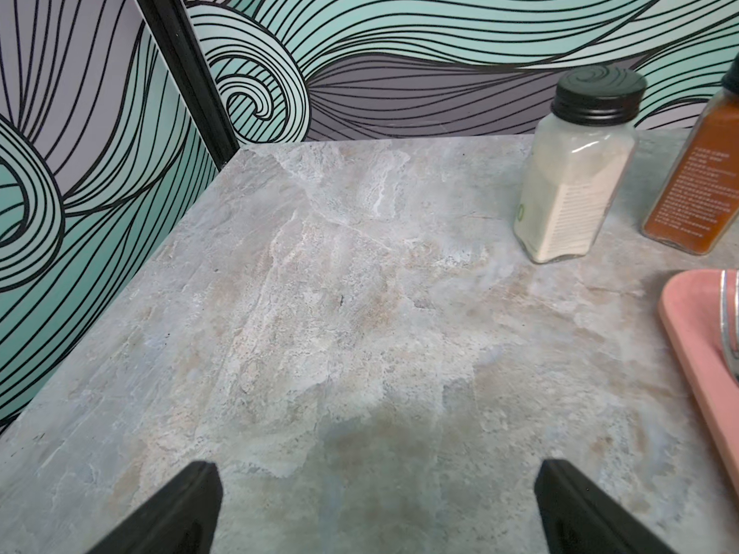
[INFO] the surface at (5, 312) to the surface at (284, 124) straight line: 31.4 centimetres
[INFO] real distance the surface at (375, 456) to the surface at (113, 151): 35.0 centimetres
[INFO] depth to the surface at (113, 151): 32.5 centimetres
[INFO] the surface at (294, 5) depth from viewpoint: 34.7 centimetres
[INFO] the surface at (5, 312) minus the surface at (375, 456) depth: 8.4 centimetres
